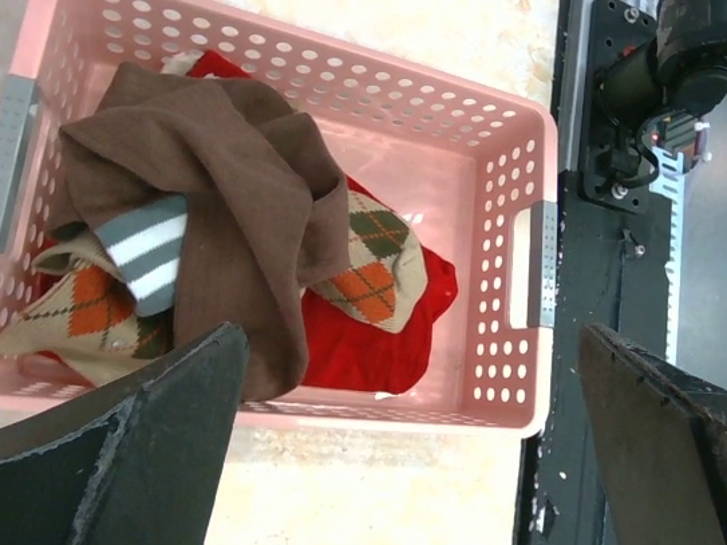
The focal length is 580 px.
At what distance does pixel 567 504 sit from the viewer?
418 millimetres

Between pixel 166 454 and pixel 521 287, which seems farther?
pixel 521 287

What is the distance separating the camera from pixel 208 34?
324 millimetres

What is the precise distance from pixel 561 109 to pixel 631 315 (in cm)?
18.3

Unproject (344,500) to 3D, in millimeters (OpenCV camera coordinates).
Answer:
(-11, 144, 370)

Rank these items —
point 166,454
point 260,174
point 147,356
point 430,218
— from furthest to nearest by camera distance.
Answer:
point 430,218, point 147,356, point 260,174, point 166,454

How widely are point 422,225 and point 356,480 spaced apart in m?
0.18

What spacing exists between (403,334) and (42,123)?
230mm

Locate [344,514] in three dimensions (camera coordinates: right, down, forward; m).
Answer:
(-0.011, 0.153, 0.369)

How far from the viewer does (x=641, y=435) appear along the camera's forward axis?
0.341ft

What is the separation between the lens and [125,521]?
0.09 meters

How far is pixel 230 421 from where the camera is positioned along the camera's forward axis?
0.14 m

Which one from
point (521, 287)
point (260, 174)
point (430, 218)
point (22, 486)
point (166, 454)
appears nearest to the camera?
point (22, 486)

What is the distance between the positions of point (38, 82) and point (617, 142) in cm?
41.6

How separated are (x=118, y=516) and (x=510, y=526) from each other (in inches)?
14.69

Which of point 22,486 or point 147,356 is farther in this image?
point 147,356

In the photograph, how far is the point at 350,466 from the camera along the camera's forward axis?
1.230ft

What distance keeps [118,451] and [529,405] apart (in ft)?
0.93

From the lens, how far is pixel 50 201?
0.32 meters

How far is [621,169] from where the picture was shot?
18.27 inches

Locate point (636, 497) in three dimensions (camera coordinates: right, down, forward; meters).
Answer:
(0.053, 0.043, 0.107)

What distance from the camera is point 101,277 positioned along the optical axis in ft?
0.91

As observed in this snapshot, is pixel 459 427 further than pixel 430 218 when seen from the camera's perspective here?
No
